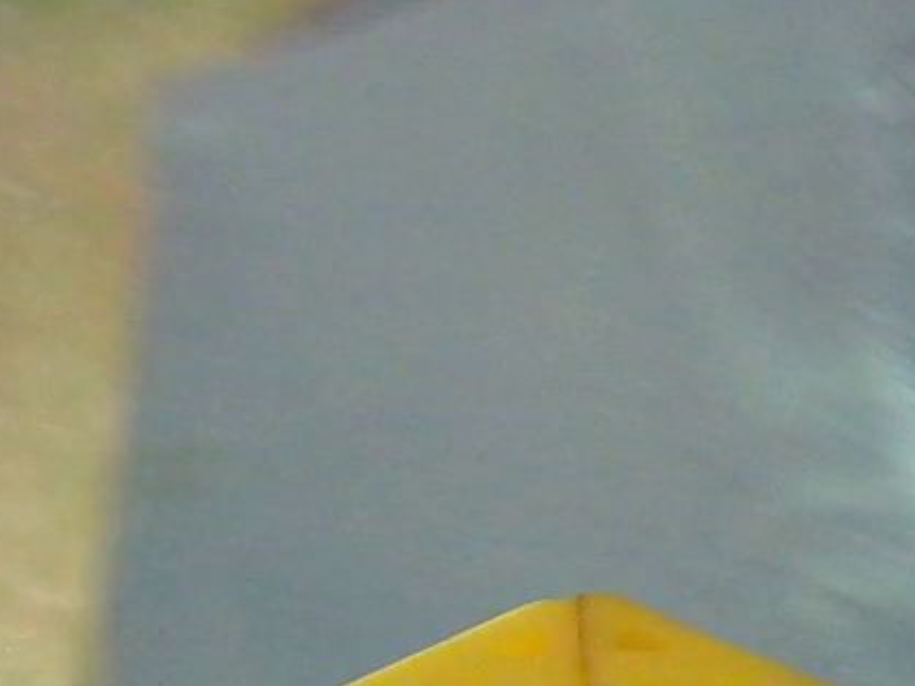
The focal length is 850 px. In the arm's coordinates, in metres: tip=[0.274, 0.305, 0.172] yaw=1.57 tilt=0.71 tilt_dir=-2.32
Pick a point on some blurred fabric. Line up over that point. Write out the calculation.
Blurred fabric: at (581, 289)
Spot straight below the gripper: (883, 455)
Error right in the picture ≈ -0.087 m
Error up in the picture ≈ 0.047 m
Picture right, in the arm's axes = (cos(yaw), sin(yaw)) = (cos(1.57), sin(1.57)) = (0.001, 1.000)
Picture up, in the arm's axes = (-sin(yaw), cos(yaw)) = (-1.000, 0.001)
Move = error right * picture right + error up * picture up = -0.087 * (0.001, 1.000) + 0.047 * (-1.000, 0.001) = (-0.047, -0.087) m
Target = tip + move = (0.274, 0.305) + (-0.047, -0.087) = (0.227, 0.218) m
Length of the move = sqrt((-0.047)^2 + (-0.087)^2) = 0.099 m
Lined up to begin with (within 0.02 m)? 0.099 >= 0.02, so no
